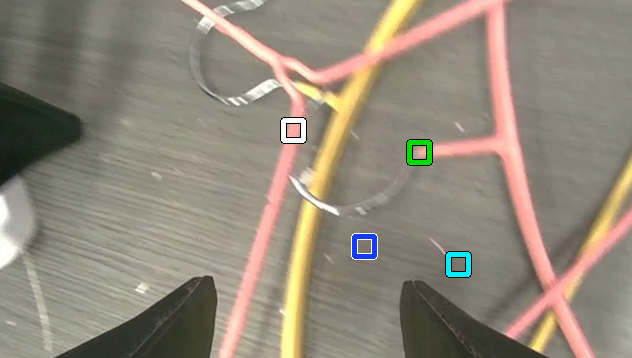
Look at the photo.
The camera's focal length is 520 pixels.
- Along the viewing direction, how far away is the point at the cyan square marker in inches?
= 8.4
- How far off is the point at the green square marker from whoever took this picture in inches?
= 8.8
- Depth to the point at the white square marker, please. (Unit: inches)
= 9.5
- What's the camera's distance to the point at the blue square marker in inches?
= 9.0
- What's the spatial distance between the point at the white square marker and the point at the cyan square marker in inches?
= 3.7
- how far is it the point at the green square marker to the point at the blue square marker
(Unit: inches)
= 1.8
